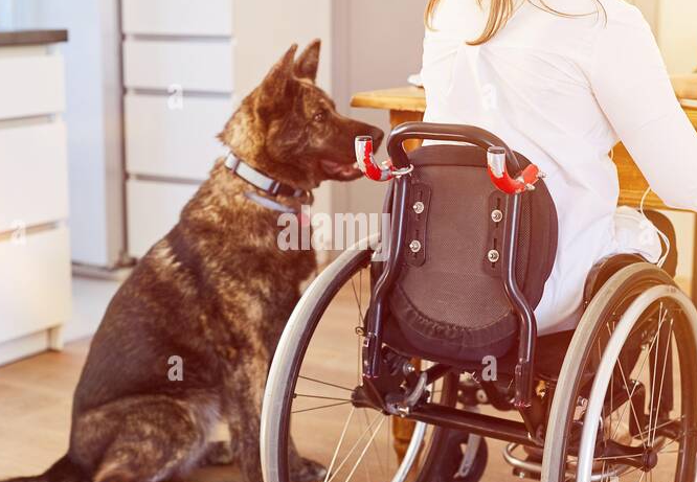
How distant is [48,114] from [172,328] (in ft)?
4.28

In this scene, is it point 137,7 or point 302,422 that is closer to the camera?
point 302,422

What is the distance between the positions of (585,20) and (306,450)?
1.45 meters

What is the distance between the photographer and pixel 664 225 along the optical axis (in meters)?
2.29

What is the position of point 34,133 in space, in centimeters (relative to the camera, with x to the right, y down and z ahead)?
(-90, -31, 352)

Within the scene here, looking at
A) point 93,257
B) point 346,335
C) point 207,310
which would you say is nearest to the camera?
point 207,310

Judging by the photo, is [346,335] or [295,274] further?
[346,335]

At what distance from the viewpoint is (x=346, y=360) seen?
11.7 feet

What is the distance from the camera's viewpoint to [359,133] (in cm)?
247

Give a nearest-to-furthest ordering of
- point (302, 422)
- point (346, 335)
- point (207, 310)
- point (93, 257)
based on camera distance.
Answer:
1. point (207, 310)
2. point (302, 422)
3. point (346, 335)
4. point (93, 257)

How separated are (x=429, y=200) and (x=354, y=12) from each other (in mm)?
3096

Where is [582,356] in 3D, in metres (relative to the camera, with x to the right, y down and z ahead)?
(0.33, 0.16, 1.72)

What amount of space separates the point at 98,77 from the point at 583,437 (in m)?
3.18

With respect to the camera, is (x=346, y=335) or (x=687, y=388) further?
(x=346, y=335)

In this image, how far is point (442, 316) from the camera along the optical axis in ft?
6.11

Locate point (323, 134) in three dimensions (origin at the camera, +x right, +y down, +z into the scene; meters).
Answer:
(-0.05, -0.22, 2.51)

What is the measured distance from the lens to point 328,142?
2.52 m

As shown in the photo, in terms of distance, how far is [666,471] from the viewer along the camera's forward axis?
9.16 feet

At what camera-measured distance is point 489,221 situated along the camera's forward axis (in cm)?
180

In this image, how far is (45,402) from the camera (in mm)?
3222

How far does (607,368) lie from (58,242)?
89.6 inches

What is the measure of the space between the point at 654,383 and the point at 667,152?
42 centimetres

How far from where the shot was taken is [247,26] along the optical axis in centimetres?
439
